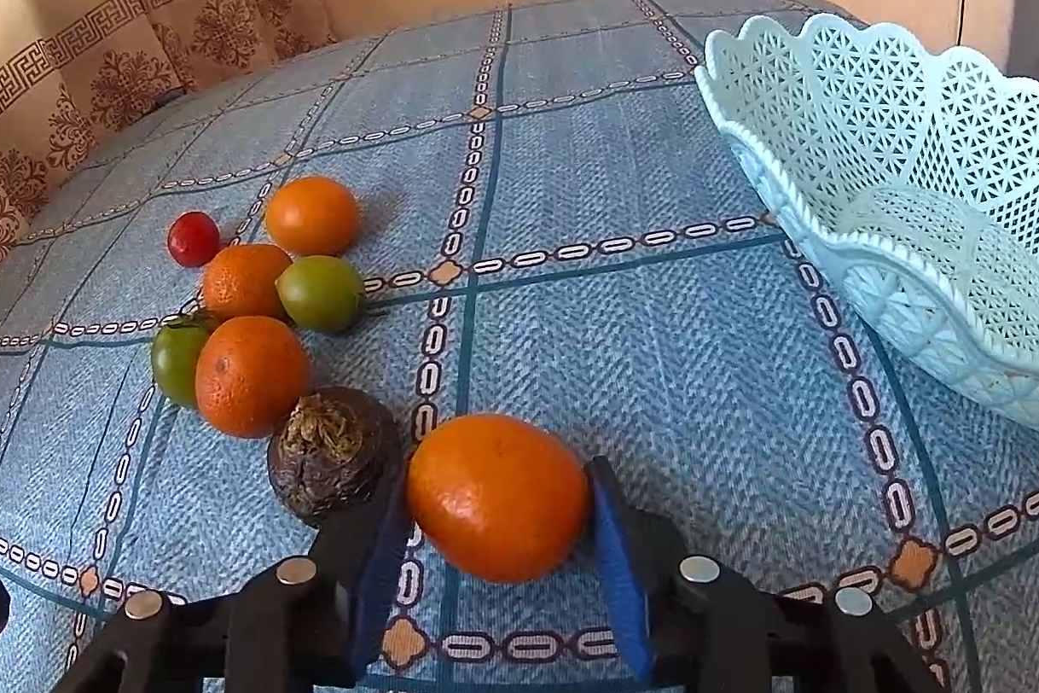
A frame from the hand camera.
**Question:** Were both items moved onto the same ray from the camera without changing their distances, which would be the occluder, the cherry tomato at pixel (x=193, y=237) or the orange at pixel (x=496, y=492)?
[a] the cherry tomato [b] the orange
**Answer:** [b]

**Question:** Which side edge of the image does the cherry tomato at pixel (x=193, y=237) fail to be nearer to than the orange at pixel (x=496, y=492), right or left?
[a] right [b] left
**Answer:** [a]

**Question:** Suppose a gust pushed the cherry tomato at pixel (x=193, y=237) rightward in the camera's view. Would that bring it nearer to the orange at pixel (x=496, y=492) side to side?
[a] no [b] yes
**Answer:** [b]

**Question:** Cutting away the image from the bottom up, is the orange at pixel (x=496, y=492) gone before the cherry tomato at pixel (x=193, y=237)?
[a] yes [b] no
**Answer:** [a]

